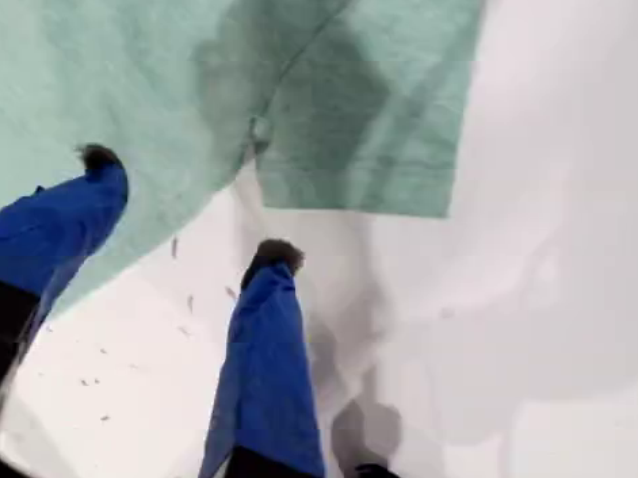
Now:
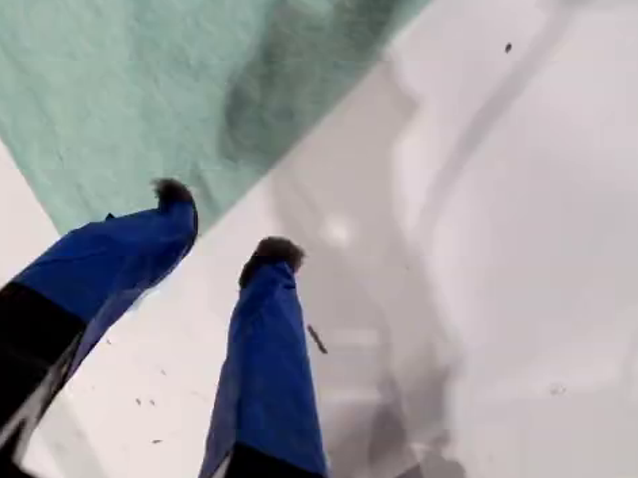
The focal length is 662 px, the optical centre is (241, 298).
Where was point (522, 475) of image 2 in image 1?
[442, 405]
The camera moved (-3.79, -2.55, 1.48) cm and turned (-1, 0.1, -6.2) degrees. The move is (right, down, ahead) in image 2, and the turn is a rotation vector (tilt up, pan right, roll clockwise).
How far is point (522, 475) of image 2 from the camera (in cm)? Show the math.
Match in image 1: (442, 405)
Lens distortion: small
With the camera's turn undone = (442, 405) rotated by (1, -0.1, 6.2) degrees = (428, 414)
Parallax in x = 428 - 522 = -94 px
Pixels from centre = 428 - 241 = 187 px
Depth = (focal length * move right - pixels from centre * move ahead) / parallax = (662 * (-3.79) - 187 * 1.48) / (-94) = (-2508.98 - 276.76) / (-94) = -2785.74 / (-94) = 29.6 cm
